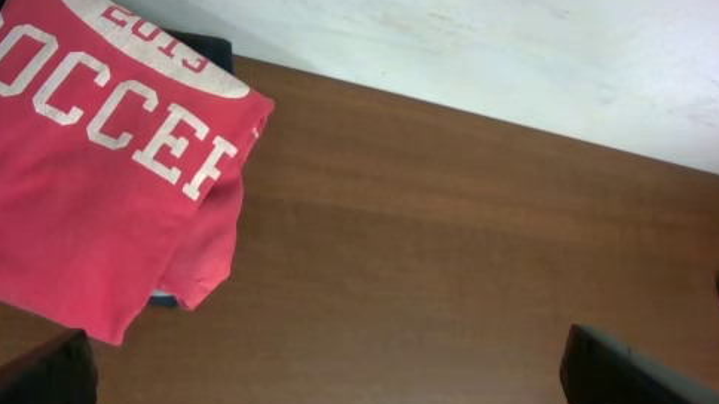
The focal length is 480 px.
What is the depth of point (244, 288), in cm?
45.3
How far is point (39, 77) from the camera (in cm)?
30.4
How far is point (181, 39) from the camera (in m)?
0.47
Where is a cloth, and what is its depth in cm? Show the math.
Pixel: (42, 196)
Opposite edges: (1, 299), (113, 4)
Size in pixels = sqrt((113 - 1)^2 + (299 - 4)^2) = 316 px
Actual size ≈ 20.9 cm
Distance = focal length * actual size / size in pixels = 480 * 20.9 / 316 = 31.7 cm
